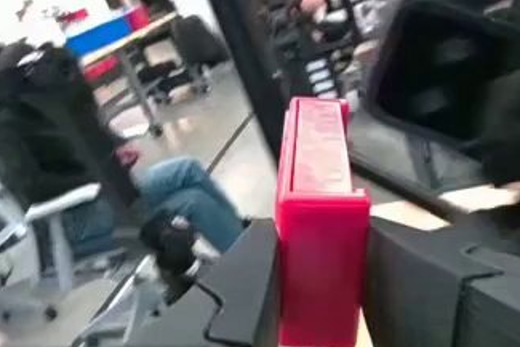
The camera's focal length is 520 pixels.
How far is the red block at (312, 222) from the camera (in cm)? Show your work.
Actual size ≈ 1.7 cm
Edge pixels: (274, 219), (368, 227)
Size in pixels = √((368 − 274)² + (227 − 219)²) = 94 px
Distance from the camera = focal length × actual size ÷ size in pixels = 520 × 1.7 ÷ 94 = 9.4 cm
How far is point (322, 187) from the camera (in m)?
0.097
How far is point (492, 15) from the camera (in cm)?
17.3
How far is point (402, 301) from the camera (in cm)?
7.8
